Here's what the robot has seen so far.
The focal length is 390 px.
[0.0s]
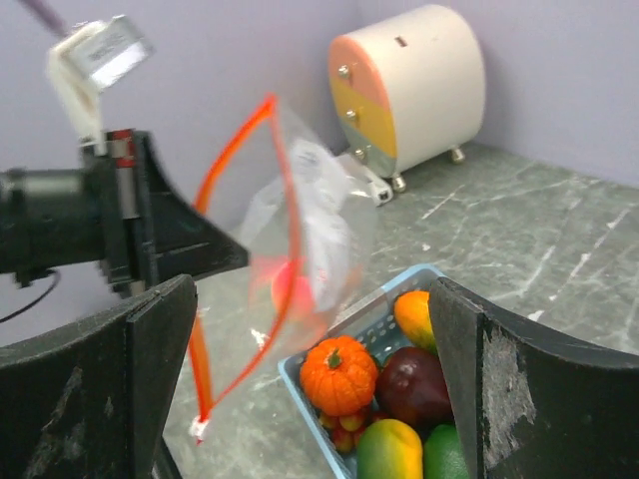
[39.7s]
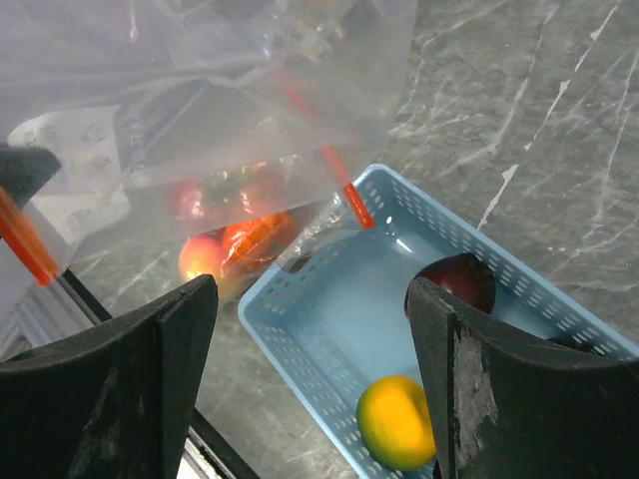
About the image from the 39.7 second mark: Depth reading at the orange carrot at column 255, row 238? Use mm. 408
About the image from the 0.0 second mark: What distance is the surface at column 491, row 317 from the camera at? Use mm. 100
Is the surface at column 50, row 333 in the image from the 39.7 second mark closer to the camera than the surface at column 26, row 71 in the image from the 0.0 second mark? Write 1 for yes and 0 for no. 0
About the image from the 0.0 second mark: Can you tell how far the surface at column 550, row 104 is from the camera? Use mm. 595
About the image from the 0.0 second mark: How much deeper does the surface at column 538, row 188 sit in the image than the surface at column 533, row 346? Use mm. 540
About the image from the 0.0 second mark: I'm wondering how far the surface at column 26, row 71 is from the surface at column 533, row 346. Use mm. 638
